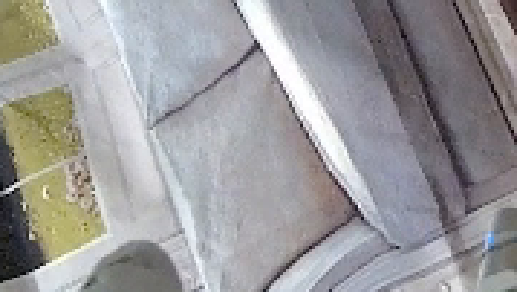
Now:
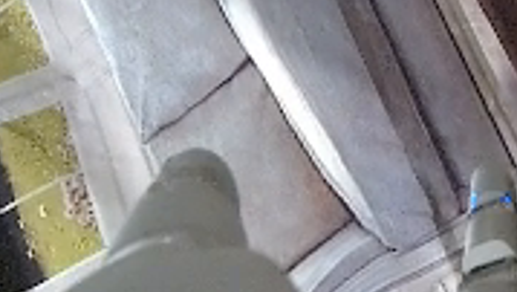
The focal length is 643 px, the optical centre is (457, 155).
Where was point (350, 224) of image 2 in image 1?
[355, 218]
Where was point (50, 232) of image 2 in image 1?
[52, 216]
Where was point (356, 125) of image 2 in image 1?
[364, 117]
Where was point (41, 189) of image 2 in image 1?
[45, 171]
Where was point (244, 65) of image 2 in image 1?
[251, 50]
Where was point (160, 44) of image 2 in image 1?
[168, 28]
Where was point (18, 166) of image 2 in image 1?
[23, 147]
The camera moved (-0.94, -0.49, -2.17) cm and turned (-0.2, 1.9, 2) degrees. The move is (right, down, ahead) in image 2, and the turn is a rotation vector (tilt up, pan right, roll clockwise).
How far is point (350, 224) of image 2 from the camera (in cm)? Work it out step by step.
In image 1: (355, 218)
Lens distortion: small, but non-square pixels can throw off triangulation
Depth by eye: about 55.0 cm
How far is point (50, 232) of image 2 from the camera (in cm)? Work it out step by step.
In image 1: (52, 216)
Lens distortion: small, but non-square pixels can throw off triangulation
Depth by eye: about 60.2 cm
